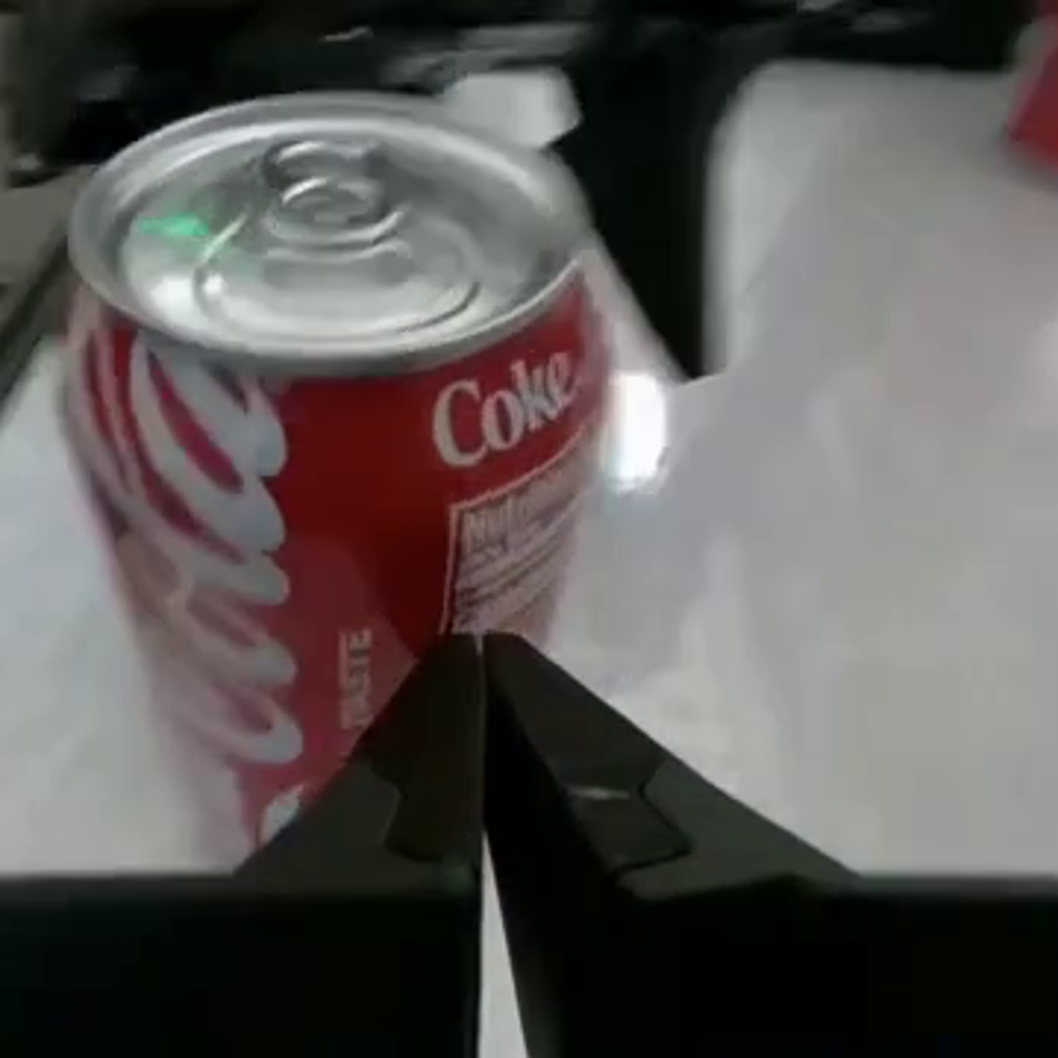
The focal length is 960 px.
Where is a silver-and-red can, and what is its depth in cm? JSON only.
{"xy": [333, 392], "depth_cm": 9.2}
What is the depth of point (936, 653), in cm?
21.3
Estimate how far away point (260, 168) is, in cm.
11.1
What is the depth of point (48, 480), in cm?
24.8
